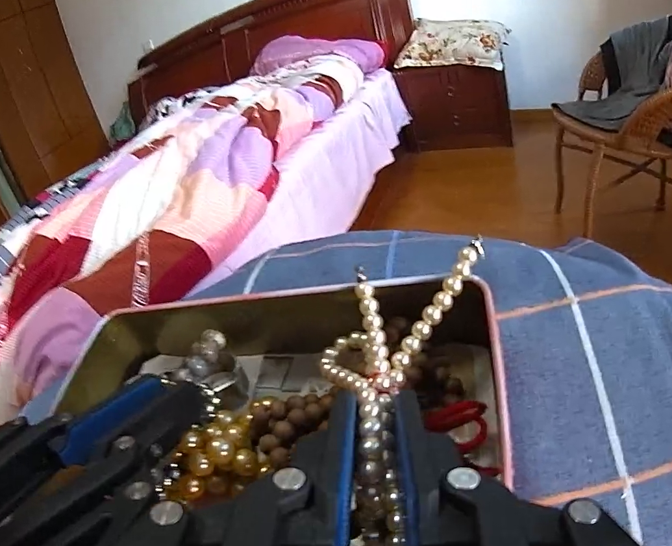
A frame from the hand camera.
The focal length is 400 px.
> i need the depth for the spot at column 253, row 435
14.2 centimeters.
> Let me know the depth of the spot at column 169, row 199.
70.8 centimeters.
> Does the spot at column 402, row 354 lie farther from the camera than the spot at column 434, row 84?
No.
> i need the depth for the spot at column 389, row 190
173.6 centimeters.
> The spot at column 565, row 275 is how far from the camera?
17.9 centimeters.
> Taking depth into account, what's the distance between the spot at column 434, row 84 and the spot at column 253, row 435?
190.9 centimeters.
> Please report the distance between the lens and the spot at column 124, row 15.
225.3 centimeters.
